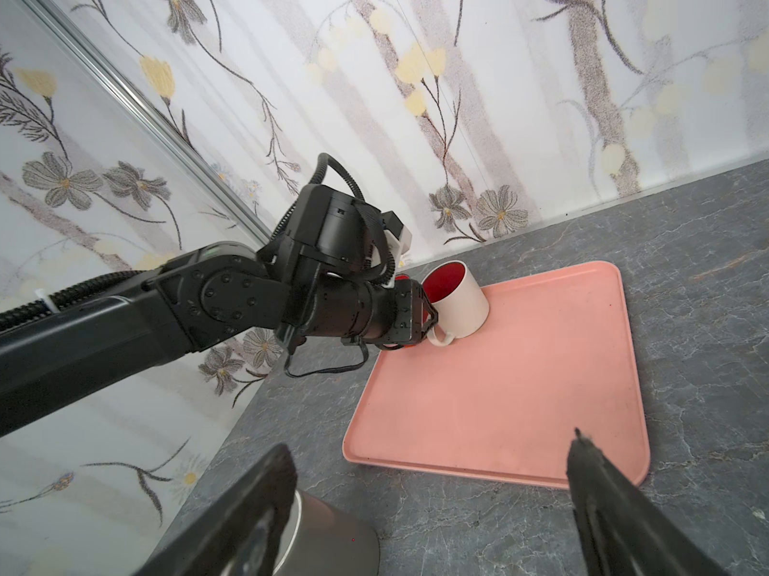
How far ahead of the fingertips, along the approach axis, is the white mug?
0.329 m
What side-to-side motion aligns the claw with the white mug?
right 0.048 m
